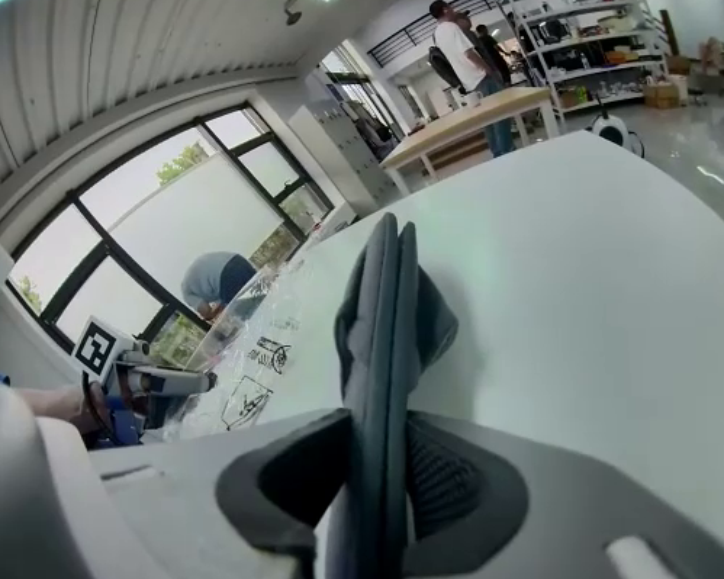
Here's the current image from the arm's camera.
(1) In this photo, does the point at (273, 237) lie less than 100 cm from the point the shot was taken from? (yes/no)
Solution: no
